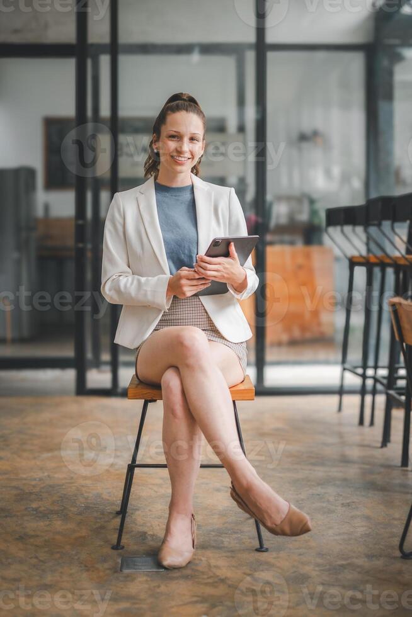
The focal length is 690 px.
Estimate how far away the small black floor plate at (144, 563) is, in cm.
192.3
